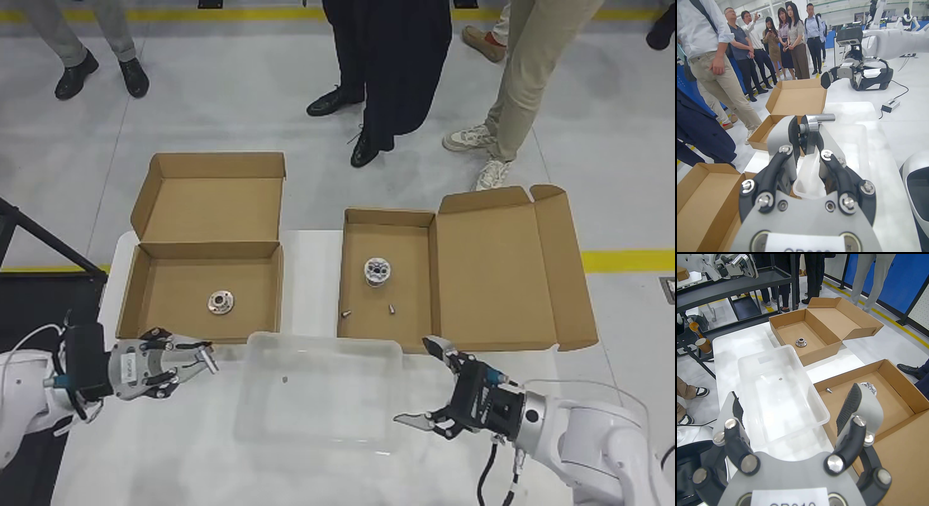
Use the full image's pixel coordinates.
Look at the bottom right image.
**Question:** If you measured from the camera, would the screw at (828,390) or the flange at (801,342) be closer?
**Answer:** screw

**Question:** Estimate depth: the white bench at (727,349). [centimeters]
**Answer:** 51.8

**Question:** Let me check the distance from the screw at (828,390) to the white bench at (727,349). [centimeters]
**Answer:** 49.8

